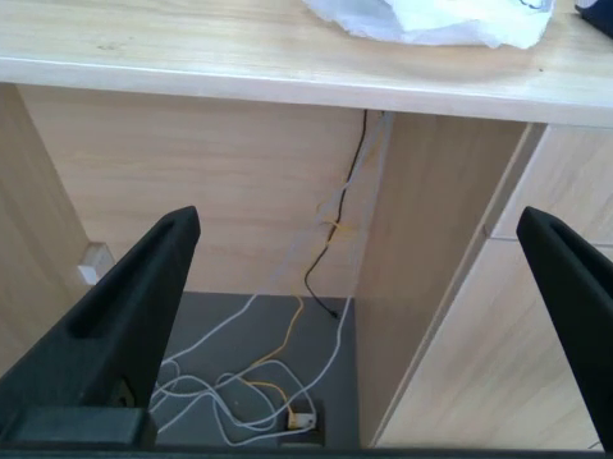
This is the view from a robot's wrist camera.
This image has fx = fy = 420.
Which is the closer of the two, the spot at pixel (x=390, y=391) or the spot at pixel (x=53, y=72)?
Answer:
the spot at pixel (x=53, y=72)
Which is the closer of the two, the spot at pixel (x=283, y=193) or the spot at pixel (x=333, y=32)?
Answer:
the spot at pixel (x=333, y=32)
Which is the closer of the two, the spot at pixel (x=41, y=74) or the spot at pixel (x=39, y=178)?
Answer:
the spot at pixel (x=41, y=74)
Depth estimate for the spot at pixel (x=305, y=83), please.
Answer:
0.293m
